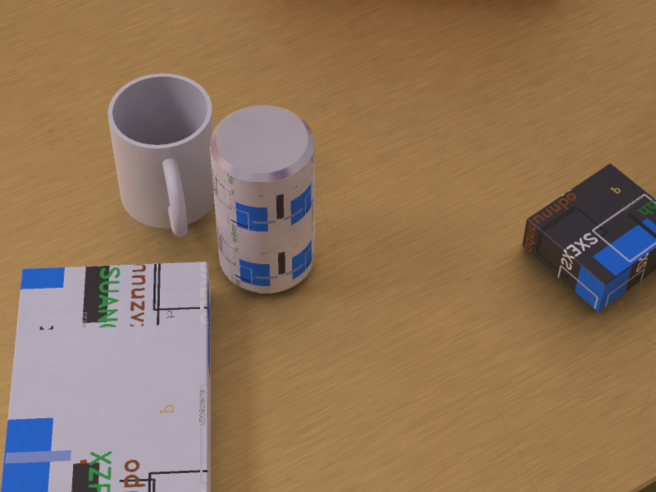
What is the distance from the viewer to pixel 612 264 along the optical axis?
38.63 inches

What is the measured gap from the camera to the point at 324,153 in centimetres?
108.3

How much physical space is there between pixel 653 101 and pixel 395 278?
263mm

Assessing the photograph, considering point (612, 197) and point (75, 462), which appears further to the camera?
point (612, 197)

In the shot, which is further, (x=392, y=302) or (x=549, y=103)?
(x=549, y=103)

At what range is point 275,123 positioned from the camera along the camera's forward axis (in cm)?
93.5

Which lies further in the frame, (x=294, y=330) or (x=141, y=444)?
(x=294, y=330)

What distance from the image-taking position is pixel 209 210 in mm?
1048

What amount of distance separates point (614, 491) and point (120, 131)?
1.300 feet

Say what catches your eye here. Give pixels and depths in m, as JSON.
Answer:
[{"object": "box", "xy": [597, 236], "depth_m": 0.996}]

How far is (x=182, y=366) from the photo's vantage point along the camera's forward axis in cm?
92.4

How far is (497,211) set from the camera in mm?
1049

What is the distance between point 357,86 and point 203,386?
314 millimetres

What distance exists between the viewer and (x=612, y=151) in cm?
108.7

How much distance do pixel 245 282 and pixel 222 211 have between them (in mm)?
65

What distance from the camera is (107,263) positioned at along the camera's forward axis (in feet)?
3.340

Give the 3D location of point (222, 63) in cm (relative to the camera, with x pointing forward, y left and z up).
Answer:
(114.2, 8.2, 14.1)

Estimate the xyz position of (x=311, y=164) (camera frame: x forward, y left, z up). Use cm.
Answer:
(92.8, 1.1, 5.1)
